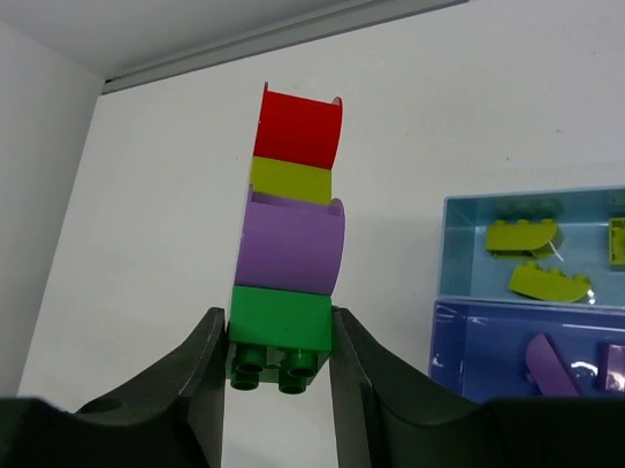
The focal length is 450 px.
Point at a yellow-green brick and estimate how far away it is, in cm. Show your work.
Pixel: (279, 178)
Edges: (251, 173), (330, 187)
Apparent span = sqrt((330 - 251)**2 + (187 - 173)**2) = 80 px
Real span ~ 3.0 cm
Depth = focal length * real span / apparent span = 450 * 3.0 / 80 = 16.9 cm
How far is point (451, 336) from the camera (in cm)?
33.5
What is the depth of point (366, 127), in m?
0.476
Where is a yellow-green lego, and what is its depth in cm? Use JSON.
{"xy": [535, 239], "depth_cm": 31.8}
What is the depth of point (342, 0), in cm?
56.0
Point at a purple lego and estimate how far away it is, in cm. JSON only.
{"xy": [624, 365], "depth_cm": 28.2}
